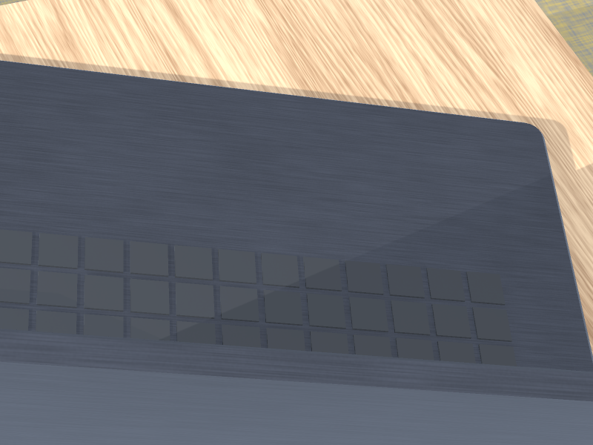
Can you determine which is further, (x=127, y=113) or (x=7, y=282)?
(x=127, y=113)

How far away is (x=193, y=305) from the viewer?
595mm

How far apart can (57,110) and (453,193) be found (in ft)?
0.611

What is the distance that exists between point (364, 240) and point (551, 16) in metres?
1.575

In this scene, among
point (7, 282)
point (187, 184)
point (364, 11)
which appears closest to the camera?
point (7, 282)

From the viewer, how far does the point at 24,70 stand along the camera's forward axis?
647 millimetres

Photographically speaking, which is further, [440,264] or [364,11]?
[364,11]

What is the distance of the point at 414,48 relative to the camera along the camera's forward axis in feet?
2.422

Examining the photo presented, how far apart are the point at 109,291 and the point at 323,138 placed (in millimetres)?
138

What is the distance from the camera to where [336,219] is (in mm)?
642

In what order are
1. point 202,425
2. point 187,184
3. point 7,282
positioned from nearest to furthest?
point 202,425 → point 7,282 → point 187,184

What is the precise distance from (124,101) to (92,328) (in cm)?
12.3

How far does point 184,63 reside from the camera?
0.691m

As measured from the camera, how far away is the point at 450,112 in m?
0.718

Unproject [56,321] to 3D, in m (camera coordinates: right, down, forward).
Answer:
(-0.096, 0.040, 0.573)

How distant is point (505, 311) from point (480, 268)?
24 millimetres

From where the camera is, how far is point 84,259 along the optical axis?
23.43 inches

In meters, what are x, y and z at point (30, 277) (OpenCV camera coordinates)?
(-0.108, 0.022, 0.582)

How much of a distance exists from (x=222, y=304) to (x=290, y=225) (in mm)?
56

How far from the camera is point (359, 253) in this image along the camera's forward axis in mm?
635

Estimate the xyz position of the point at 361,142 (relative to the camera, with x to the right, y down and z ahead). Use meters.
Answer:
(0.031, -0.038, 0.674)

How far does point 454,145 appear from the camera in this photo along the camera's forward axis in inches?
27.10

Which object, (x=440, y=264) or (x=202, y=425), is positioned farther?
(x=440, y=264)
